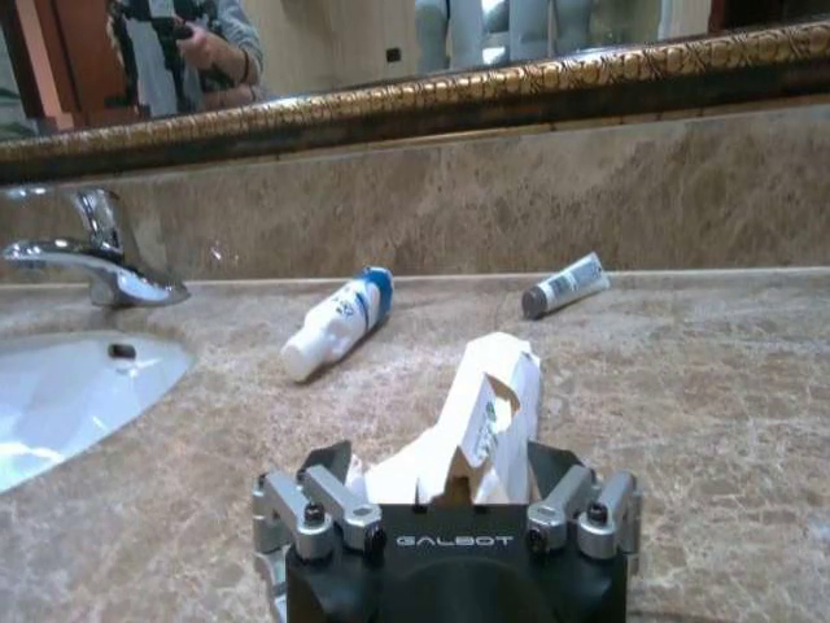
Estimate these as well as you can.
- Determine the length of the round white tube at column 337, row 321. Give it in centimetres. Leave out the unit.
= 13.5
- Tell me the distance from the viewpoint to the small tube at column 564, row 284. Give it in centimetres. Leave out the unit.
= 41.2
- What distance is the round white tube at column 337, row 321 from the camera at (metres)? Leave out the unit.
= 0.358
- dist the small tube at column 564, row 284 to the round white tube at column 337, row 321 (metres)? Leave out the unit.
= 0.219
